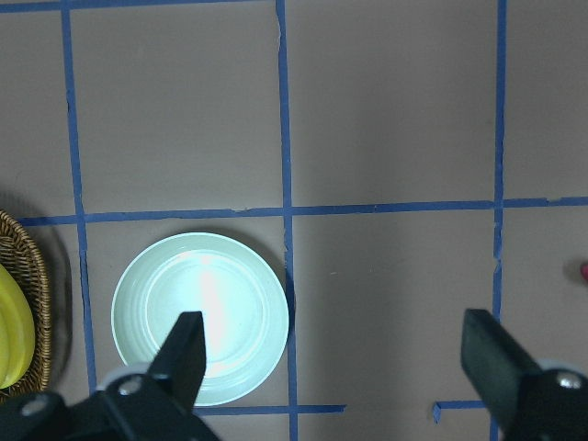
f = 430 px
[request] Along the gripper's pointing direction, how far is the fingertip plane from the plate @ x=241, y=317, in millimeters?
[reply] 308mm from the fingertips.
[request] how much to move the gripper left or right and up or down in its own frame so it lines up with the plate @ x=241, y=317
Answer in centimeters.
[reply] You'd move 8.7cm to the left and 14.1cm down.
